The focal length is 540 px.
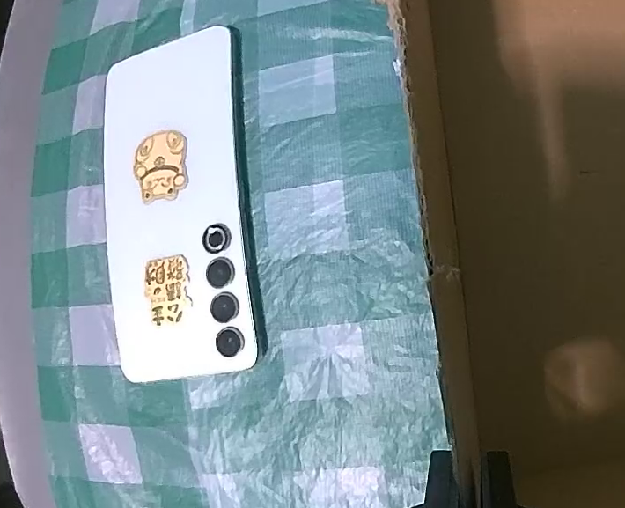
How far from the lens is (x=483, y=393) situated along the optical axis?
0.653ft

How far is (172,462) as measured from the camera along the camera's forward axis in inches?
9.54

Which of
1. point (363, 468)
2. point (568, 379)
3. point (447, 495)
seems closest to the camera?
point (447, 495)

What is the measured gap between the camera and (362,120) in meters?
0.226

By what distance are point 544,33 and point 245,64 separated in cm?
13.5

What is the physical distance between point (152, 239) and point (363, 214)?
0.327ft

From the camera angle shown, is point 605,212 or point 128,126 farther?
point 128,126

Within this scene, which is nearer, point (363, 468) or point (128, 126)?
point (363, 468)

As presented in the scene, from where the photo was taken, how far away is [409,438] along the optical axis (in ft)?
0.689

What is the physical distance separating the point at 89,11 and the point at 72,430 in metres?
0.232

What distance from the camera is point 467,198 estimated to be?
0.683 feet

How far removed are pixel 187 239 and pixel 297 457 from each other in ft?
0.350

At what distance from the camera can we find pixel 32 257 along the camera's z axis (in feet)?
0.907

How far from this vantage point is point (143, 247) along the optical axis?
248 millimetres

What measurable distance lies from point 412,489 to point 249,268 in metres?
0.117

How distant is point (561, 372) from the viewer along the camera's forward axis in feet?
0.627

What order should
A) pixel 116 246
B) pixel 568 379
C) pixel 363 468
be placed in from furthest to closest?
pixel 116 246, pixel 363 468, pixel 568 379

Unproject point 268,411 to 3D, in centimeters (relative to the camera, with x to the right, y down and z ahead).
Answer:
(-2.1, 6.7, 22.9)

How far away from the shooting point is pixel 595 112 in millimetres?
197

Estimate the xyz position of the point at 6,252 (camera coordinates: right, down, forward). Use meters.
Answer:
(-0.183, -0.007, 0.283)

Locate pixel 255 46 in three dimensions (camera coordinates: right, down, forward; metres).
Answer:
(-0.031, -0.098, 0.244)

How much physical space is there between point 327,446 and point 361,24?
0.611 feet
